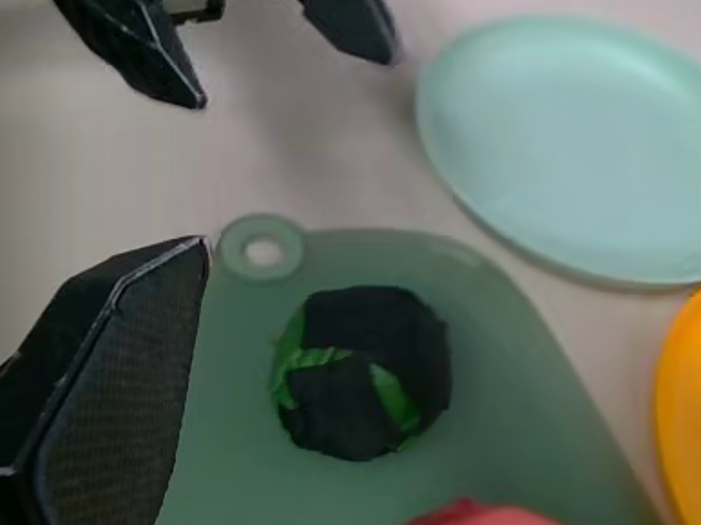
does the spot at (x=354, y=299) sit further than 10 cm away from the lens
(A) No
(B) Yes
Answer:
(B)
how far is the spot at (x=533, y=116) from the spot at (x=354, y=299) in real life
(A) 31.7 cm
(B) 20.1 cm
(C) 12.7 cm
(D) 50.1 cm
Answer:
(B)
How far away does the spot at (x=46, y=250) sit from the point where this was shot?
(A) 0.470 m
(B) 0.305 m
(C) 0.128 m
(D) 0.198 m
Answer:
(B)
